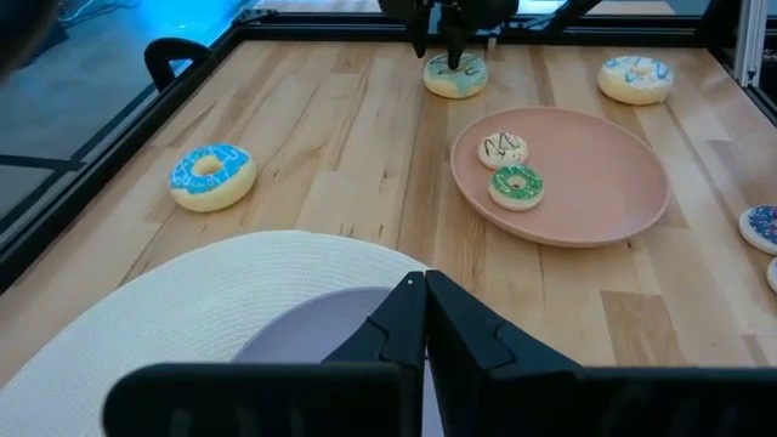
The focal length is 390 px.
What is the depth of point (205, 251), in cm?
34.7
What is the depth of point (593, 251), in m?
0.331
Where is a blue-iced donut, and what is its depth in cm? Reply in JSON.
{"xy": [759, 217], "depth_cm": 32.8}
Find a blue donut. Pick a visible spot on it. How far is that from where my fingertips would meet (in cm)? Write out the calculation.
Where the fingertips would meet: at (427, 291), depth ≈ 11.0 cm
Blue donut: at (198, 183), depth ≈ 37.0 cm
Ahead = object depth − fingertip depth = 37.0 − 11.0 = 26.0 cm
Right of the fingertips ≈ -19.2 cm
Down from the fingertips ≈ -5.6 cm
Distance = √(ahead² + right² + down²) = √(26.0² + (-19.2)² + (-5.6)²) = 32.8 cm
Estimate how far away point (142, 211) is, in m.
0.389
